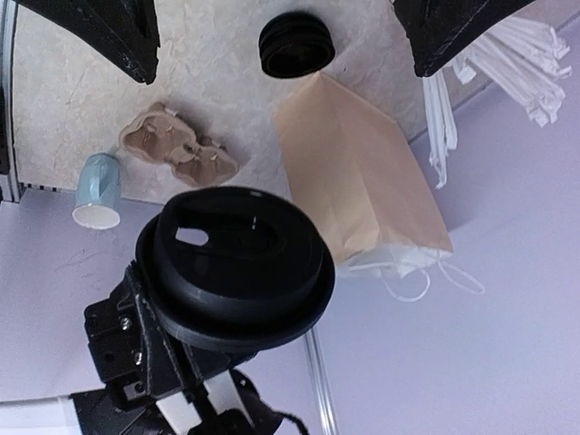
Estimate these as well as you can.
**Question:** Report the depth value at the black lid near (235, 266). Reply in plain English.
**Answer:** I'd say 4.5 inches.

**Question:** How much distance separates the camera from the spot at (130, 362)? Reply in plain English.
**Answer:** It's 6.2 inches away.

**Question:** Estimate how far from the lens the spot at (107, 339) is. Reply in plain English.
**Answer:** It's 6.3 inches away.

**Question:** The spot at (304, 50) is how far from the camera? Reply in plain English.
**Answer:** Roughly 14.0 inches.

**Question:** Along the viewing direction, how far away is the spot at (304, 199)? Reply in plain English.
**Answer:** The spot at (304, 199) sits about 16.0 inches away.

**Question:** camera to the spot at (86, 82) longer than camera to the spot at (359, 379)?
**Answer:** no

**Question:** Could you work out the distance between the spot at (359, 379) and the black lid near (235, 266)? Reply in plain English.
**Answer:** roughly 28.3 inches

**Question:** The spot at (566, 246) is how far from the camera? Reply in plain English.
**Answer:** Roughly 15.2 inches from the viewpoint.

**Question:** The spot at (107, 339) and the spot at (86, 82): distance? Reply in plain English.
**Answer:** 14.3 inches

